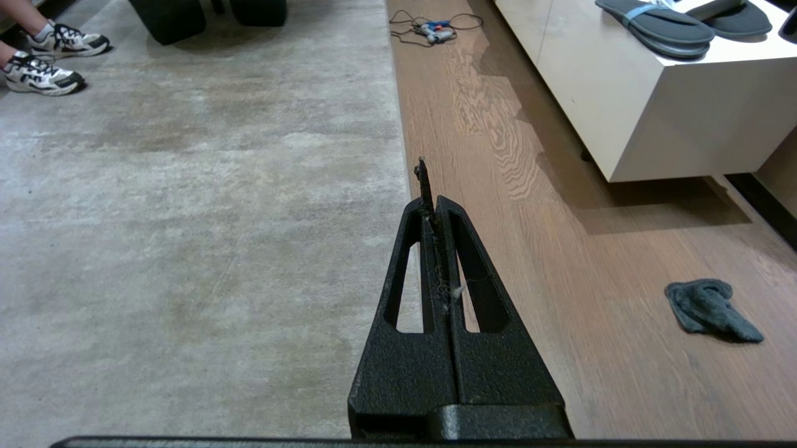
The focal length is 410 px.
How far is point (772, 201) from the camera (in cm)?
98.4
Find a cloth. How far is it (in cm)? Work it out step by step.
Location: (710, 310)
Endpoints: (710, 334), (720, 280)
Apparent span = √((720 - 710)² + (334 - 280)²) = 55 px
True span ≈ 11.4 cm
Distance from the camera = focal length × true span / apparent span = 410 × 11.4 / 55 = 85.0 cm
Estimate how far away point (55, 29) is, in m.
1.583
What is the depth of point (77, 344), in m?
0.818
